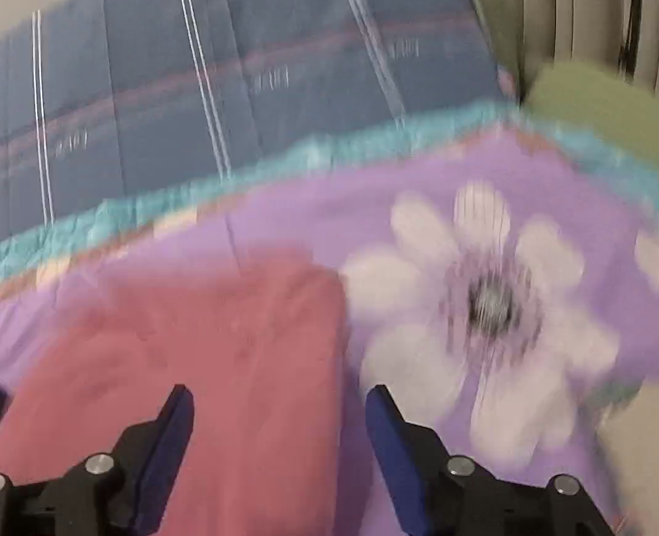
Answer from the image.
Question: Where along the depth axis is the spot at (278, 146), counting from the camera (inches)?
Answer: 23.3 in

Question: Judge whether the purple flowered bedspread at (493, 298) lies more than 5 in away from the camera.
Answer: Yes

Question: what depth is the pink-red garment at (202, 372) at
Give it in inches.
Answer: 9.0 in

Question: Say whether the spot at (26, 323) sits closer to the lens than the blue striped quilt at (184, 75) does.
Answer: Yes

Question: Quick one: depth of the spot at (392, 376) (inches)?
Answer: 9.8 in

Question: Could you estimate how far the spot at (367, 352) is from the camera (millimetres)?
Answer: 261 mm

